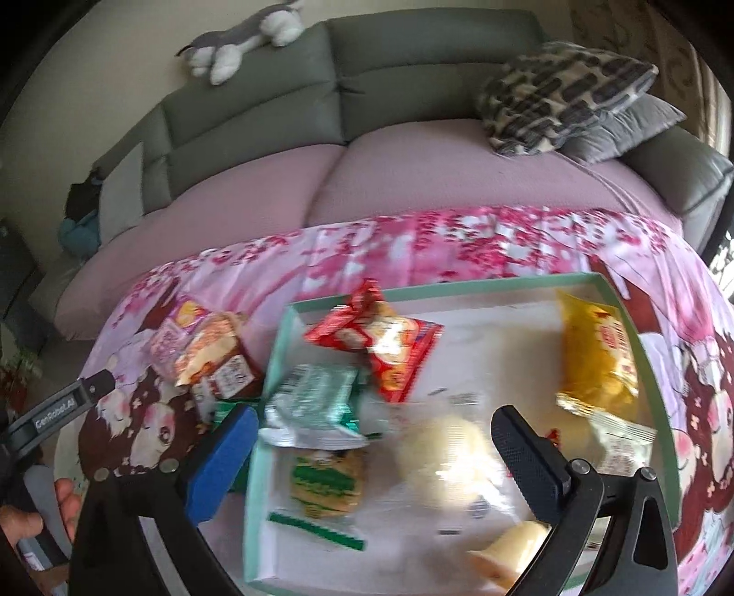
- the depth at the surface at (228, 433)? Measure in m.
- I'd estimate 0.081 metres.
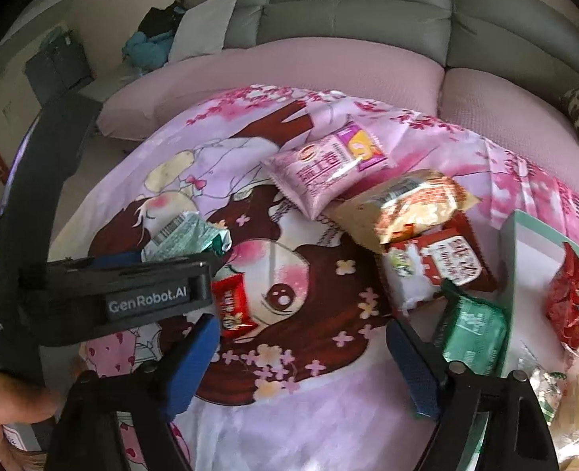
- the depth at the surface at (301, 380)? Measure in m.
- I'd estimate 0.125 metres.
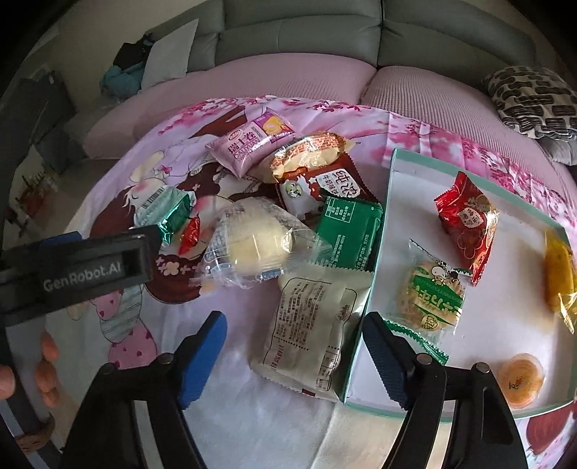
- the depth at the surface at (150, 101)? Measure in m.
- I'd estimate 0.609 metres.
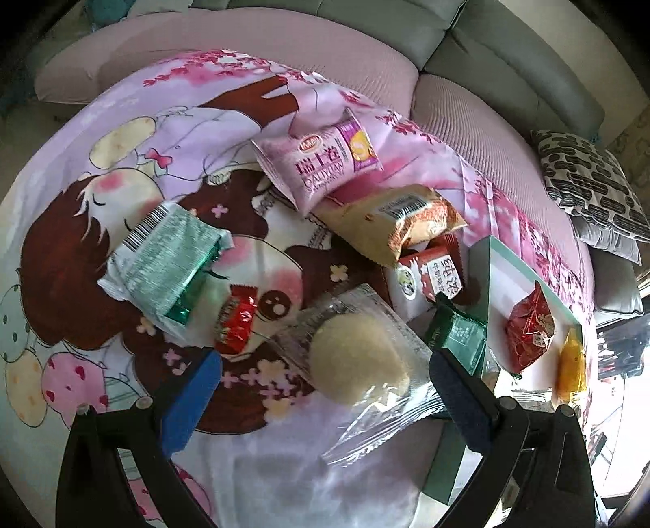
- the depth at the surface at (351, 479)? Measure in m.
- I'd estimate 0.121 metres.
